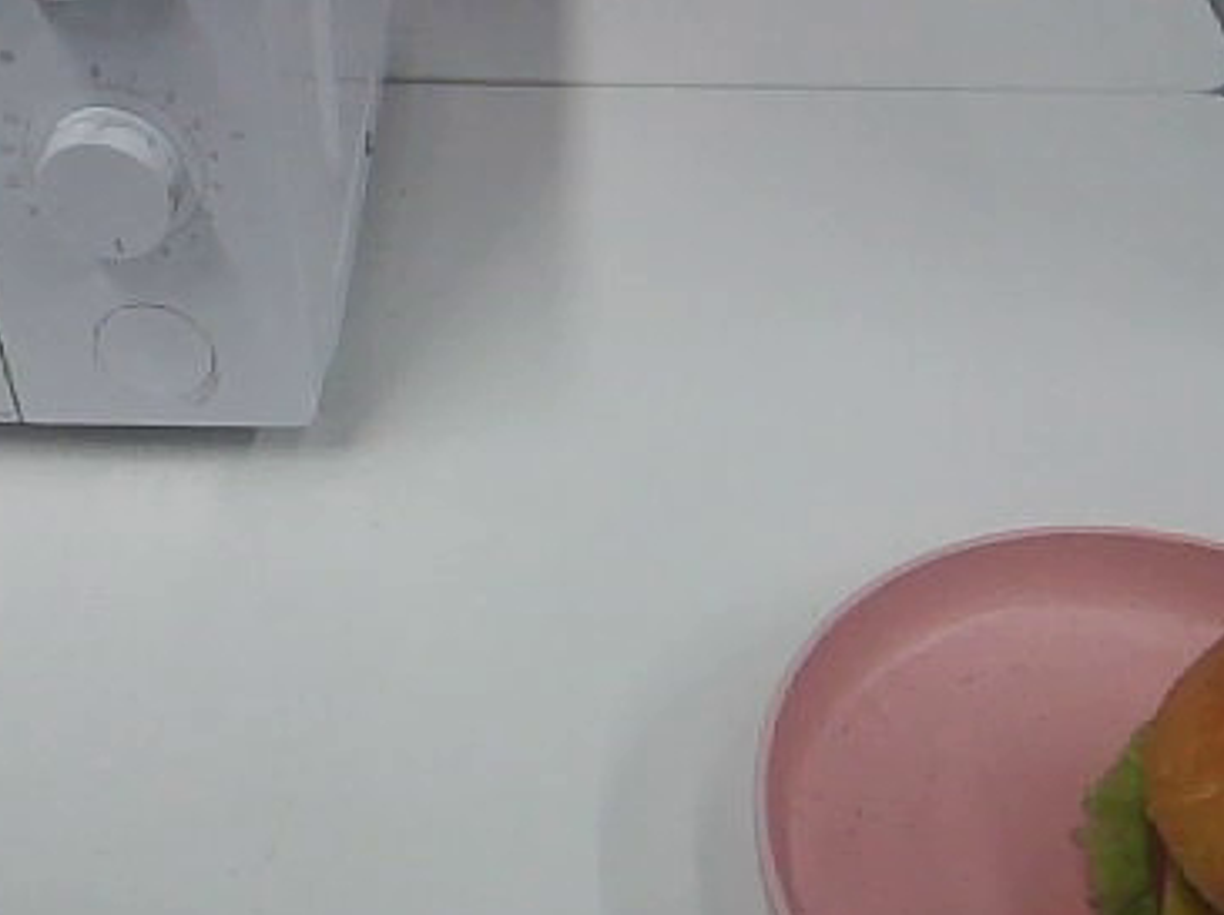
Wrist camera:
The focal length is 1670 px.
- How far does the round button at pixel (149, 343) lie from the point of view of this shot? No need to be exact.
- 50 centimetres, roughly.
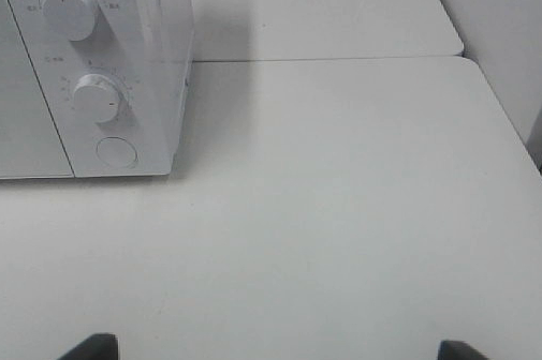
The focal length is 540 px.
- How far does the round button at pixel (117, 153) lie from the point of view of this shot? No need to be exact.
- 50 centimetres, roughly.
